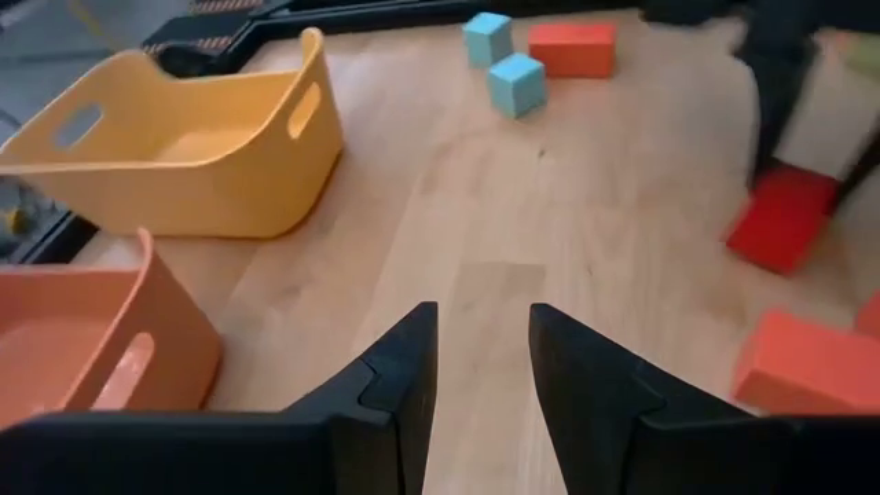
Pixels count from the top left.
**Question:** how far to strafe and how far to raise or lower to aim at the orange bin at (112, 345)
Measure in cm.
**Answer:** Left 13.8 cm / down 3.7 cm

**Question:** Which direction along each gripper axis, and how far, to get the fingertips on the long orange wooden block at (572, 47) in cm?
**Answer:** Right 8.3 cm / up 8.5 cm / forward 25.9 cm

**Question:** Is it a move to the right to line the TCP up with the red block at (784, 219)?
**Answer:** Yes

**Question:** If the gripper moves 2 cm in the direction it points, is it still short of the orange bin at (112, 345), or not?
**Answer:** Yes

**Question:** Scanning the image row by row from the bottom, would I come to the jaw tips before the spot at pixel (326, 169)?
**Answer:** Yes

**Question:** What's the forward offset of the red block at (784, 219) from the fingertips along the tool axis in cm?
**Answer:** Approximately 10.2 cm

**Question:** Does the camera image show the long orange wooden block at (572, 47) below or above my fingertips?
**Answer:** Above

